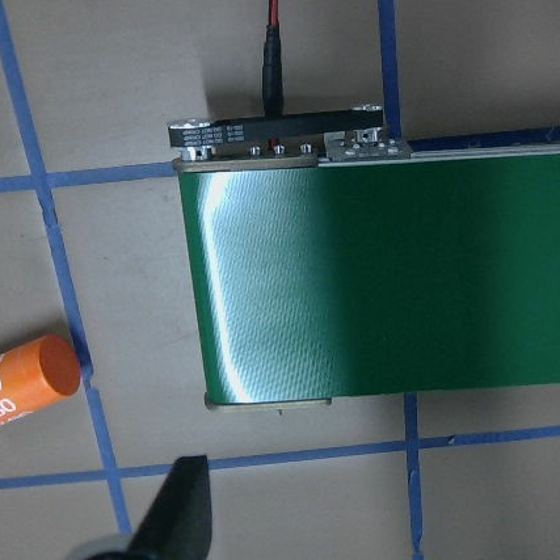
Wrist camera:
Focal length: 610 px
Query: Operator check: the plain orange cylinder located at 34,375 left or right of TCP?
Result: left
Query: From the fingertips, how far forward (along the gripper axis) is the plain orange cylinder located at 34,375 in m? A rough figure will do. Number only.
Result: 0.25
